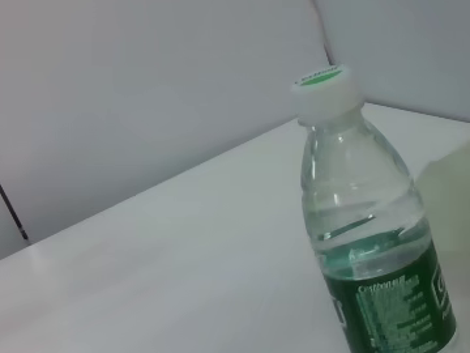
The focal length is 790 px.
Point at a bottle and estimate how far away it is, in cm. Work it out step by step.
Position in the image: (381, 252)
Edge pixels: (314, 254), (427, 220)
Size in pixels = sqrt((427 - 314)^2 + (254 - 220)^2) = 118 px
Physical size: about 5.8 cm
Depth = focal length * physical size / size in pixels = 790 * 5.8 / 118 = 38.8 cm
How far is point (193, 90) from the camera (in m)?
0.91
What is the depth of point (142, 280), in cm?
67.2
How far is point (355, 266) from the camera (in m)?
0.39
